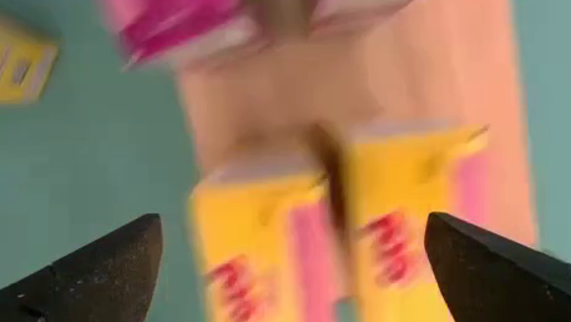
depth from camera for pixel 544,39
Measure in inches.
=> Approx. 10.6 inches.
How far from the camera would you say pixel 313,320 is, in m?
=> Approx. 0.129 meters.
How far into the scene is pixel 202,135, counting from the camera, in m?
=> Approx. 0.246 meters.
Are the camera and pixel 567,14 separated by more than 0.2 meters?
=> Yes.
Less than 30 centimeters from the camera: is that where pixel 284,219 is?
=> Yes.
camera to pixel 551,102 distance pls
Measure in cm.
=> Approx. 27.5 centimeters.
